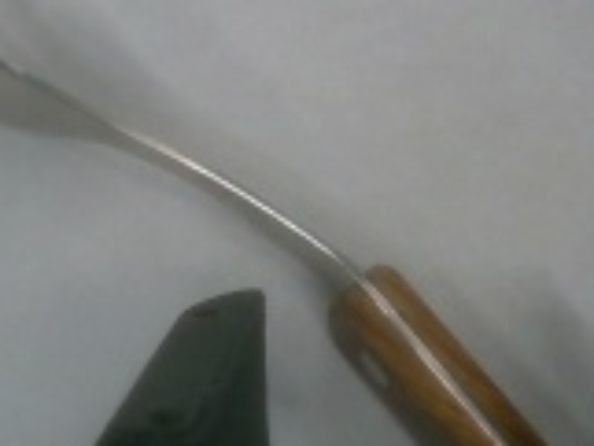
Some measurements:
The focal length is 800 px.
Prompt: Depth estimate for the surface at column 130, row 134, please.
Response: 12.3 cm

Prompt: Could you estimate how far the surface at column 481, row 186 is from the camera?
Response: 11.8 cm

Prompt: Please report the distance between the lens and the surface at column 555, row 285.
Response: 11.6 cm

Prompt: Give me the depth of the surface at column 226, row 23.
Response: 12.3 cm

